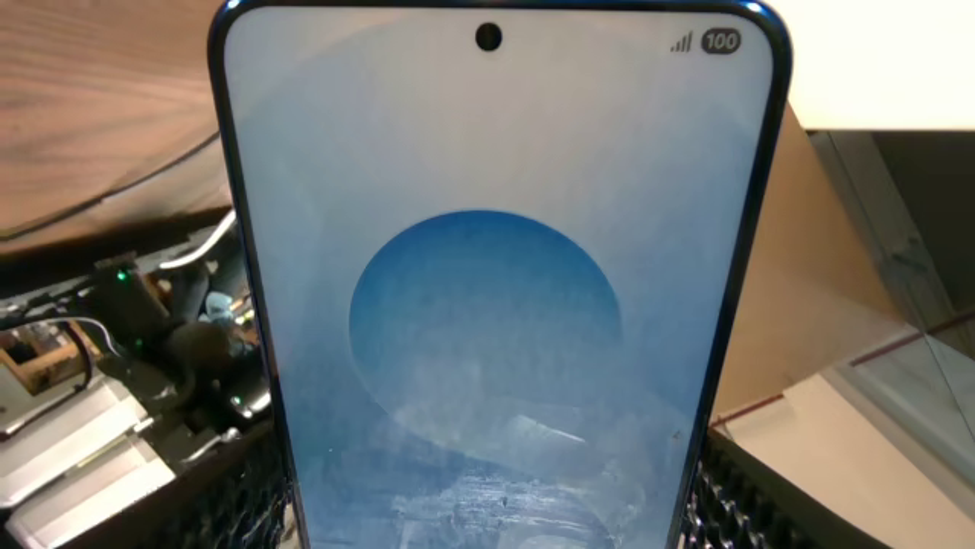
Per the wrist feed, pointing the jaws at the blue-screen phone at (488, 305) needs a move up.
